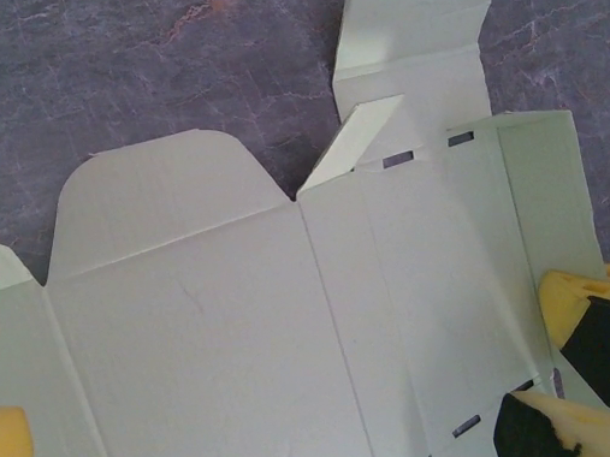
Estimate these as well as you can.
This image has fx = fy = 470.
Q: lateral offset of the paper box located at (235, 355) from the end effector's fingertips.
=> 1.1 cm left, more or less.
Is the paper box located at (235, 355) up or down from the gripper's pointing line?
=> Go down.
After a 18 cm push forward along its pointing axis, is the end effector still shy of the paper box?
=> No.
